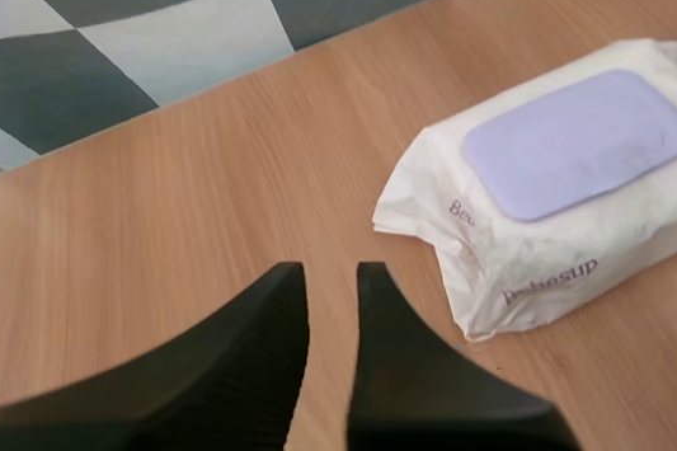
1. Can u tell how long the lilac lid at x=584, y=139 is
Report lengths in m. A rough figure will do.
Approx. 0.11 m
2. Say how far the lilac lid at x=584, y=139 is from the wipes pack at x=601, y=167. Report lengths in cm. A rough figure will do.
Approx. 2 cm
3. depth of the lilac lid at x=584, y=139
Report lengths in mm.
Approx. 256 mm
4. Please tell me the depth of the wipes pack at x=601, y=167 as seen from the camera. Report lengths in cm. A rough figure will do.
Approx. 24 cm
